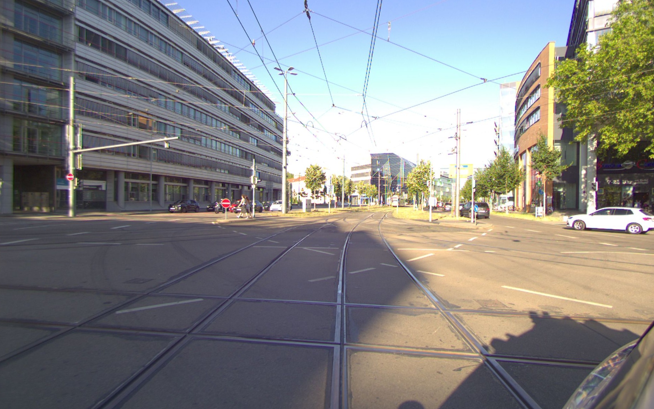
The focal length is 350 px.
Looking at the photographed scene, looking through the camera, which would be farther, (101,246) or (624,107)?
(624,107)

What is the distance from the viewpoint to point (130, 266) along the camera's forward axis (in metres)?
7.57

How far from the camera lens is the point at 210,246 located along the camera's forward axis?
10.9m

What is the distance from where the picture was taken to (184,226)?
18.9m

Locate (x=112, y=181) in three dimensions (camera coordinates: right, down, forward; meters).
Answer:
(-23.05, -2.32, 36.92)

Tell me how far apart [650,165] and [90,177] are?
65.7 meters

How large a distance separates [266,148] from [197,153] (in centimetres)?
2984

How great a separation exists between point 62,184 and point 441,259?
3750 cm

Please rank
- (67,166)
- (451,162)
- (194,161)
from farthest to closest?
(451,162)
(194,161)
(67,166)

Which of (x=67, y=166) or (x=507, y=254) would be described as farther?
(x=67, y=166)

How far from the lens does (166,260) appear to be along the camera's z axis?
8.47m

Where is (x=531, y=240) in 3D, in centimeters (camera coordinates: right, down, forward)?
(798, 134, 1356)

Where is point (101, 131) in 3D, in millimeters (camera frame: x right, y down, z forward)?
(-22535, -7000, 34336)

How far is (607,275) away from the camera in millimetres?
7118

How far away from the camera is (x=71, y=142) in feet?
96.6

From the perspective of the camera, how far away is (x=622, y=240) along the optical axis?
1385 centimetres

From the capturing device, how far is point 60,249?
991cm

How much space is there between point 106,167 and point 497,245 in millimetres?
36842

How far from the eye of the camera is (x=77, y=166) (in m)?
29.7

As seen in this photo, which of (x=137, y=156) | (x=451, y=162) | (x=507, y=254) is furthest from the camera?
(x=451, y=162)

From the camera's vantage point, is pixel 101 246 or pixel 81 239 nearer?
pixel 101 246

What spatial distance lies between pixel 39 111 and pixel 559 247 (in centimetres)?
4050

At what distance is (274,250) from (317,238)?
3342 mm
